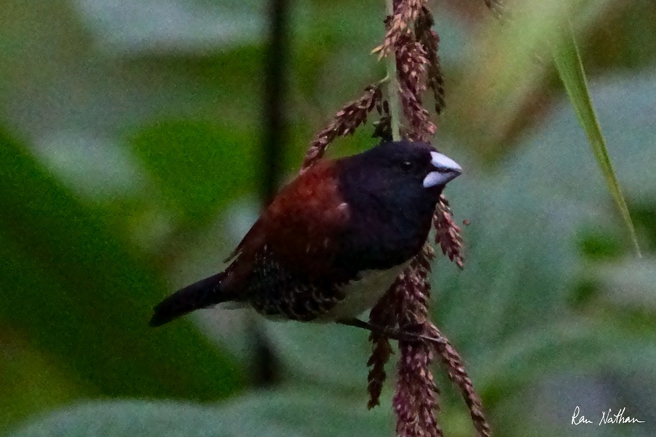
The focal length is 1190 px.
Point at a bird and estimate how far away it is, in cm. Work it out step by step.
Pixel: (328, 237)
Opposite edges: (150, 324), (456, 164)
Span in the image = sqrt((456 - 150)**2 + (324 - 164)**2) = 345 px
Real span ~ 10.5 cm
Depth = focal length * real span / span in the image = 1190 * 10.5 / 345 = 36.2 cm
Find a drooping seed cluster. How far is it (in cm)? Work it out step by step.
Pixel: (343, 124)
Opposite edges: (300, 170), (380, 88)
Span in the image = sqrt((380 - 300)**2 + (170 - 88)**2) = 115 px
Real span ~ 3.0 cm
Depth = focal length * real span / span in the image = 1190 * 3.0 / 115 = 31.0 cm
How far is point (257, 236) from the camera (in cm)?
38.2
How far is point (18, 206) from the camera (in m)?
0.464
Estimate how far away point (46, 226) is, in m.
0.469
